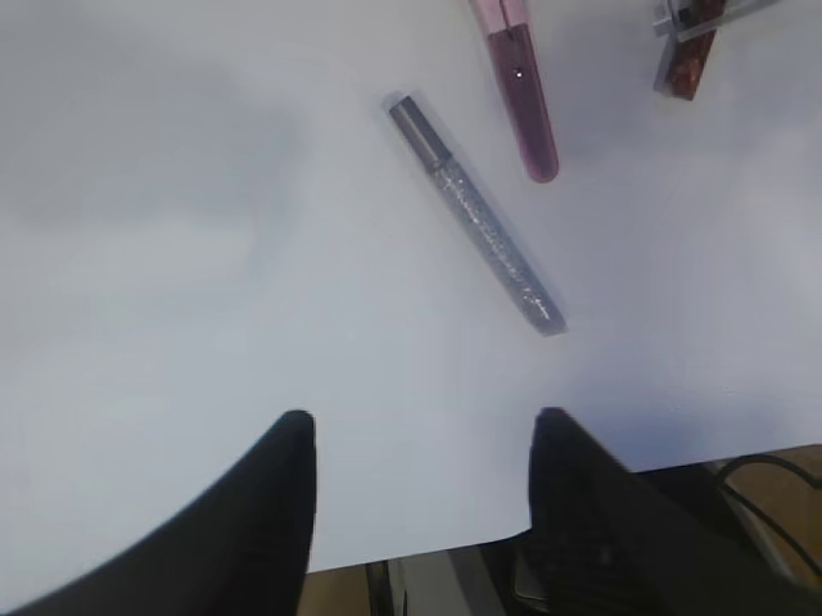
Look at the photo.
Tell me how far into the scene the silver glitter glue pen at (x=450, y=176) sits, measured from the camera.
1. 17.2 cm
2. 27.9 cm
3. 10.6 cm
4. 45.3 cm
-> 2
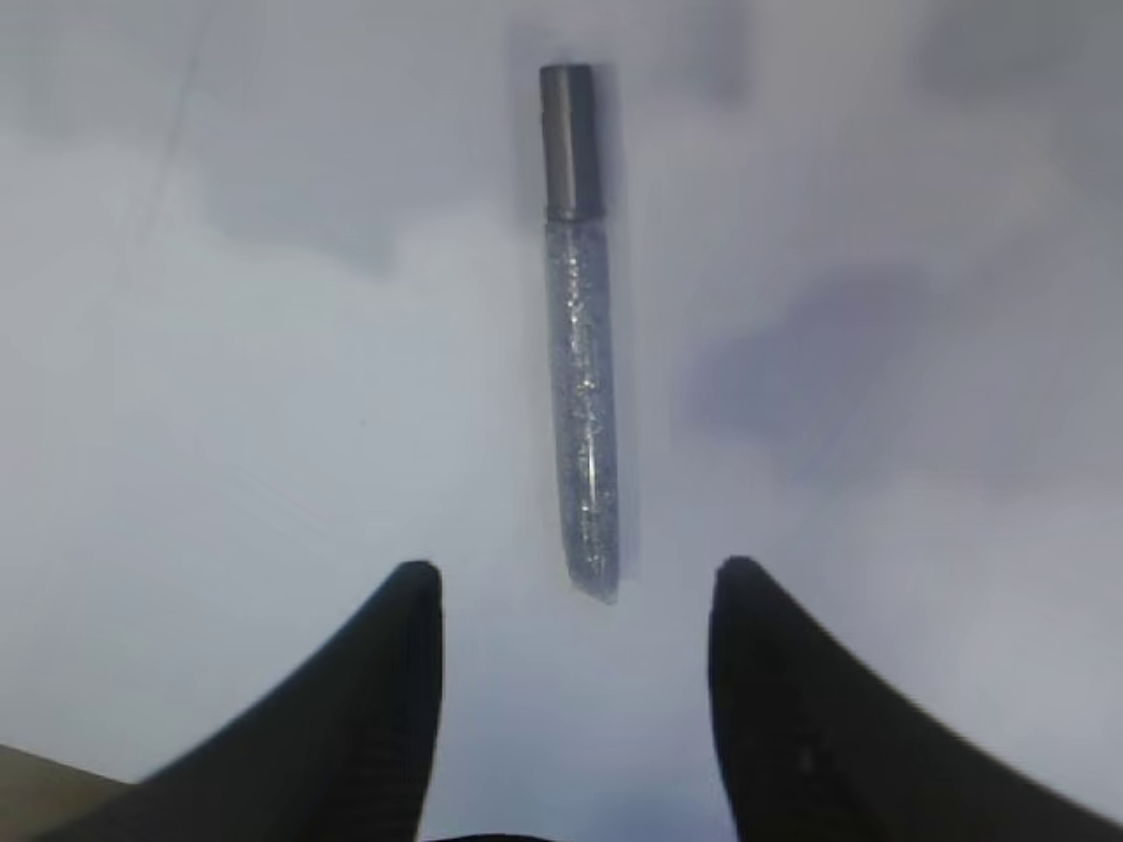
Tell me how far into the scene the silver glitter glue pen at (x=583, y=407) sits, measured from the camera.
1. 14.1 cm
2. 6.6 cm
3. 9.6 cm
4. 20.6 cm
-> 4
